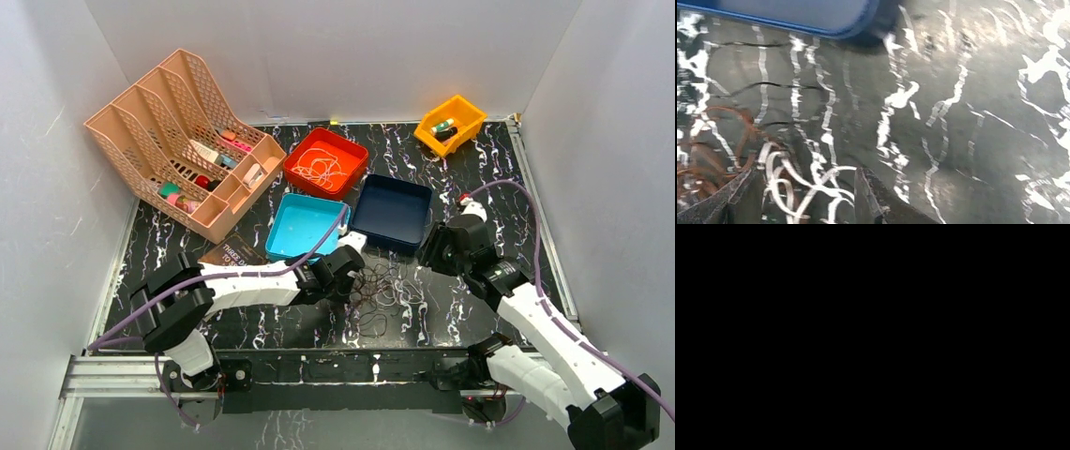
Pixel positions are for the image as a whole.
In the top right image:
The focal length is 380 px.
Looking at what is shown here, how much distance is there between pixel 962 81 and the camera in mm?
240

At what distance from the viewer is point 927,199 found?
0.822 ft

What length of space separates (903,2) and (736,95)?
0.459 ft

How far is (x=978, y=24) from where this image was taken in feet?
0.774

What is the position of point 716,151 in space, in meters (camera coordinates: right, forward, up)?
(-0.126, 0.292, -0.031)

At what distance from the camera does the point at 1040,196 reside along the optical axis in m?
0.233

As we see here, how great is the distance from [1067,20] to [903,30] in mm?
90

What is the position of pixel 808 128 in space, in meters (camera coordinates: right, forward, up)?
(-0.047, 0.269, -0.012)

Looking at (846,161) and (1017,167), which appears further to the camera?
(846,161)

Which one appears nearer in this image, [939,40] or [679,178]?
[939,40]

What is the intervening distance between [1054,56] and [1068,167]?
62 millimetres

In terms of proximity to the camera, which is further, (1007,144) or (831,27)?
(831,27)

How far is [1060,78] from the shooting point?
0.745 ft

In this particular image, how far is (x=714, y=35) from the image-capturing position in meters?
0.284

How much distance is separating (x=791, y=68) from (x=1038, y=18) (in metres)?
0.156

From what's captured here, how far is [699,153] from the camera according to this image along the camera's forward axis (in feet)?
0.972

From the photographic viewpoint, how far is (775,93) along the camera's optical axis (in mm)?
274
